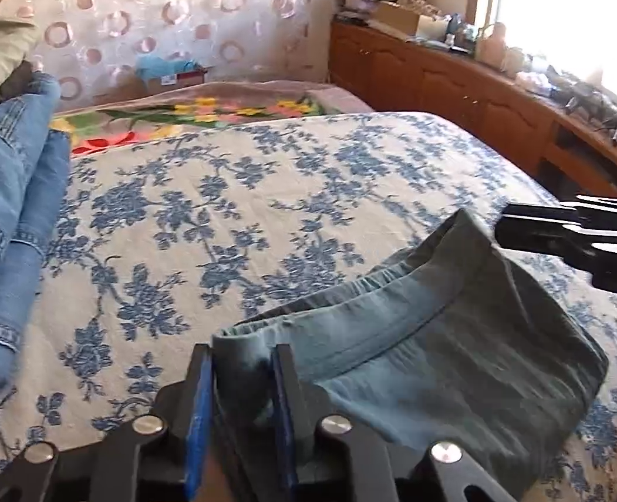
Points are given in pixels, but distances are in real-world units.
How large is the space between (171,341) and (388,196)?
215mm

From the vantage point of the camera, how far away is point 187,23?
1.60m

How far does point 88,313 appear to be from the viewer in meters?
0.18

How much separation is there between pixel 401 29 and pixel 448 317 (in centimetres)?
186.3

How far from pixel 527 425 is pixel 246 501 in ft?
0.47

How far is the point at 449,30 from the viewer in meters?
1.54

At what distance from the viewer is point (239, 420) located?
120mm

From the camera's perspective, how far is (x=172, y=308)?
0.19 m

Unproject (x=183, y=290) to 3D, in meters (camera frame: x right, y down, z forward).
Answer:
(-0.073, 0.023, 0.202)

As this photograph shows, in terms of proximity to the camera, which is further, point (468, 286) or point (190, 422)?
point (468, 286)

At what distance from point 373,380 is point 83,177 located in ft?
0.97

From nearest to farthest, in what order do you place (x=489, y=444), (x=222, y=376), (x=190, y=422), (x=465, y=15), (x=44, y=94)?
1. (x=190, y=422)
2. (x=222, y=376)
3. (x=489, y=444)
4. (x=44, y=94)
5. (x=465, y=15)

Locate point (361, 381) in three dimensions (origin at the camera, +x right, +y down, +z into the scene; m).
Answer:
(0.026, 0.059, 0.157)

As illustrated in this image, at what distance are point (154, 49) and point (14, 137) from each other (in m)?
1.87

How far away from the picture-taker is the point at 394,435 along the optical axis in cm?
14.1

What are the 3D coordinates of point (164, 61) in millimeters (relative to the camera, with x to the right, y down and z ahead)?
(-731, -1033, 1638)

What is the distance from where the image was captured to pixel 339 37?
1955 millimetres

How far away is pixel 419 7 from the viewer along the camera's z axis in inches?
62.15

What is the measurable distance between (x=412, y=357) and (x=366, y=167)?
0.22m

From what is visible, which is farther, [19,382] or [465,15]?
[465,15]

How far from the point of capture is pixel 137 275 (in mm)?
205

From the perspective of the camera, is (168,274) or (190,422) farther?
(168,274)

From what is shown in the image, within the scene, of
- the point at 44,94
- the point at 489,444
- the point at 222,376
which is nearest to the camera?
the point at 222,376
